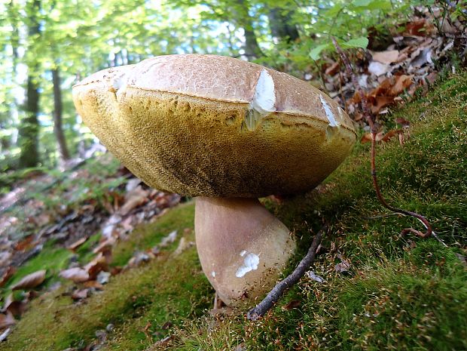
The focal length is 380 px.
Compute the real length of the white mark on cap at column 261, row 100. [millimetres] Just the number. 29
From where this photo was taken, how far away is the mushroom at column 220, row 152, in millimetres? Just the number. 208
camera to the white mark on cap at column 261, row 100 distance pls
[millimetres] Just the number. 192
